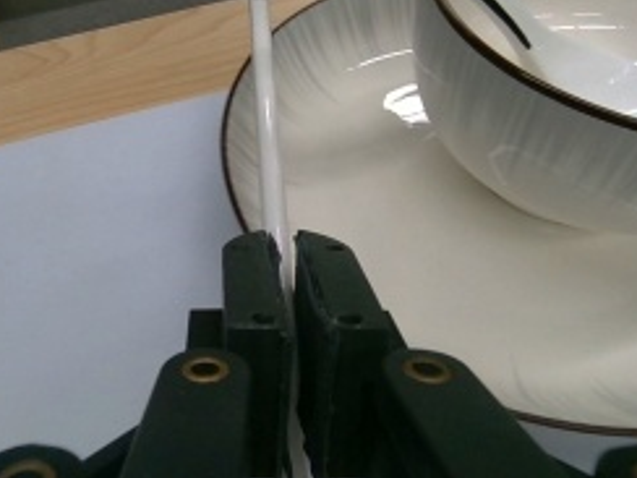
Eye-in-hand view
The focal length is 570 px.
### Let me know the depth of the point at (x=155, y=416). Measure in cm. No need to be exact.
6 centimetres

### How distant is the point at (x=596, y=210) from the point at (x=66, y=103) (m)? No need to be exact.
0.22 metres

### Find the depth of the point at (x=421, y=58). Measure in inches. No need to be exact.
6 inches

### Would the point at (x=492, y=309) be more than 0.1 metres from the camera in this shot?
yes

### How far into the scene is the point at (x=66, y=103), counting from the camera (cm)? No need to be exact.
25 centimetres

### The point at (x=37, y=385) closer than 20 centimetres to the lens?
yes

